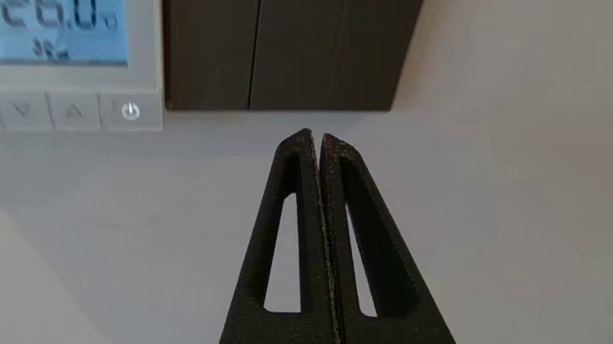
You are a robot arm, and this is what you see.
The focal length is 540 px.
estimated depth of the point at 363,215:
10.8 cm
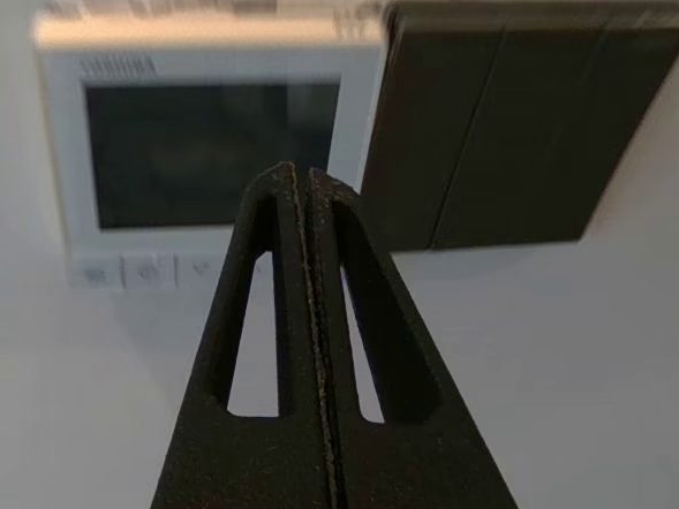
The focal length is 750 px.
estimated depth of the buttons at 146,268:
21.3 cm
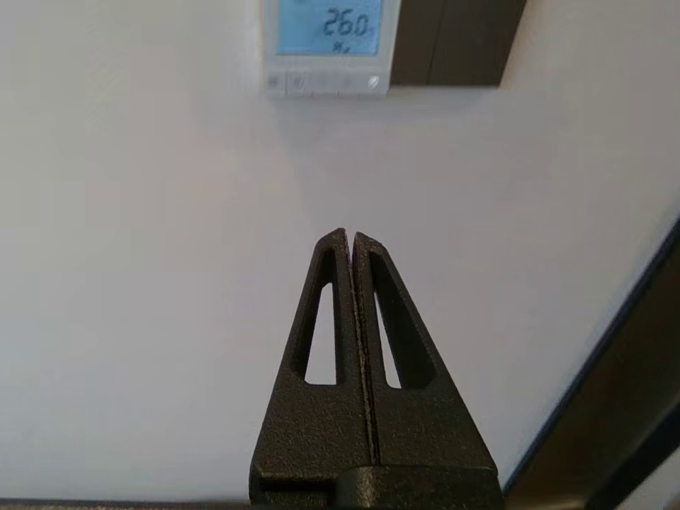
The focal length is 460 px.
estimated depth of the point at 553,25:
31.5 cm
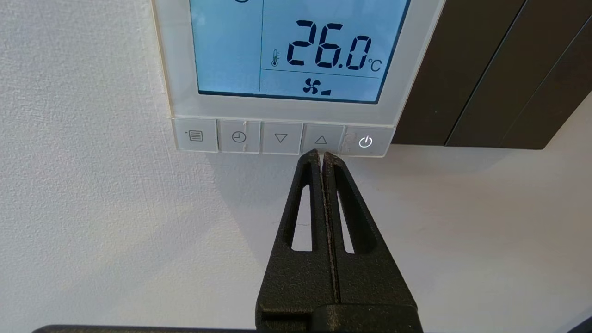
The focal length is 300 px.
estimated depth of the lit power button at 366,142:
11.8 cm
